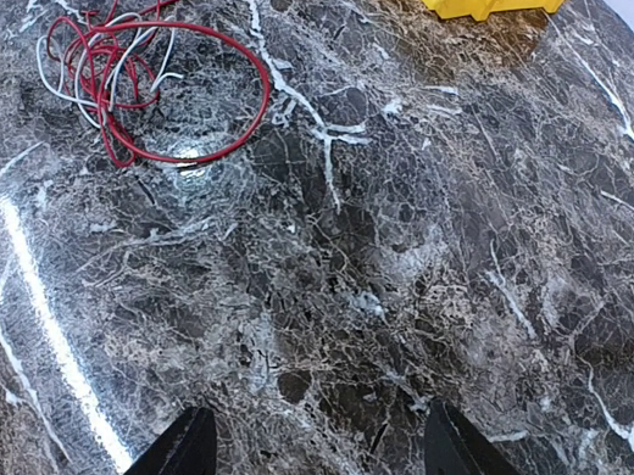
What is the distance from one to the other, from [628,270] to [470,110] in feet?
0.51

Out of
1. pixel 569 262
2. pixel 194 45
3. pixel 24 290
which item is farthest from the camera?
pixel 194 45

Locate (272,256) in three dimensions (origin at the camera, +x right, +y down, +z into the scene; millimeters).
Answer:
(-22, 10, 210)

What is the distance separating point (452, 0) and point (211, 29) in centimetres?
16.7

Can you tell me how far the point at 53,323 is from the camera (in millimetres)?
186

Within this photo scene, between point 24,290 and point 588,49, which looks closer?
point 24,290

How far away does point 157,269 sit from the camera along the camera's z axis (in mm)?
202

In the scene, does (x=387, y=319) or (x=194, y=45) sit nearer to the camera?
(x=387, y=319)

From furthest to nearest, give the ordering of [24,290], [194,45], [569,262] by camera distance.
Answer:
[194,45] > [569,262] > [24,290]

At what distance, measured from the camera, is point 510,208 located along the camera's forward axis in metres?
0.23

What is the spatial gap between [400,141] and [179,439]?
0.20 meters

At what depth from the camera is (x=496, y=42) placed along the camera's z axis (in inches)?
10.83

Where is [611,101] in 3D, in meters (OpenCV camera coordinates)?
(0.244, -0.109, 0.274)

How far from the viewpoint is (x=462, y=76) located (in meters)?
0.26

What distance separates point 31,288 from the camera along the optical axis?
7.49 inches

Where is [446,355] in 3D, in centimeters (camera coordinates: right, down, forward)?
(6.6, 6.1, 20.2)

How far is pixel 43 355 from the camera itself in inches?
7.12

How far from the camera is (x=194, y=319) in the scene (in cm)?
19.6

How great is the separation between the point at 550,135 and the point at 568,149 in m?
0.02

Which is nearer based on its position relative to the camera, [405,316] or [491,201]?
[405,316]

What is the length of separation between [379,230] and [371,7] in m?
0.17

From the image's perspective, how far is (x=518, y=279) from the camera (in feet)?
0.72

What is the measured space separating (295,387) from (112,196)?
0.14m
